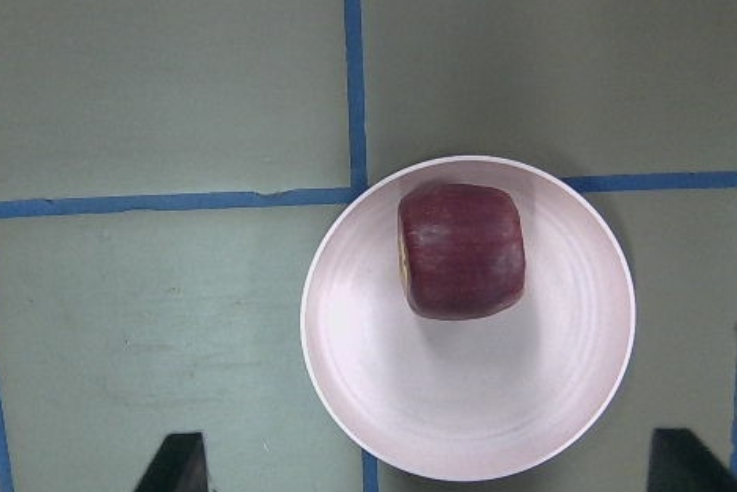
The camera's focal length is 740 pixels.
Does the apple at (462, 247) appear on the left or right relative to the tool tip?
Right.
Robot, how far up or down in your own frame do you need to shift to line up with the apple at (462, 247)?
0.5 centimetres up.
Quick check: fingertips to the apple at (462, 247), along the approach axis, how far?
Approximately 22.9 centimetres.
